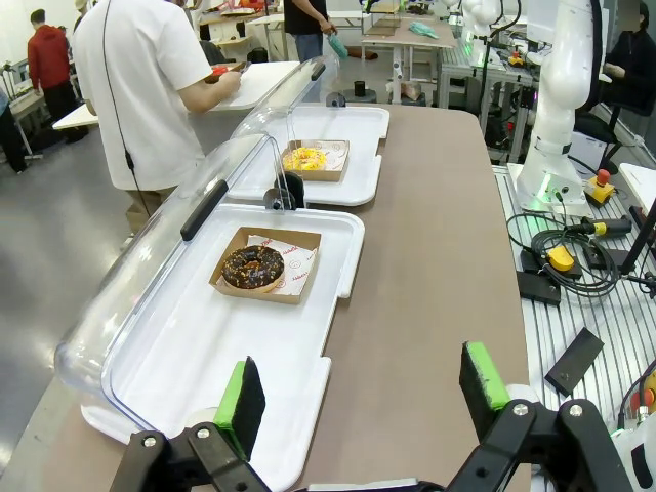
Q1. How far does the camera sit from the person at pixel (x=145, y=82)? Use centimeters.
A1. Maybe 80.2cm.

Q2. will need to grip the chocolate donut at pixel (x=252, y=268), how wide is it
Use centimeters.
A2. About 9.1cm.

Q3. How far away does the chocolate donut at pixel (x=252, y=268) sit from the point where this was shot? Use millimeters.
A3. Its depth is about 539mm.

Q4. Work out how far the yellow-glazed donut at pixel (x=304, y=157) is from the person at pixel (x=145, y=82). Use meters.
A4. Looks like 0.480m.

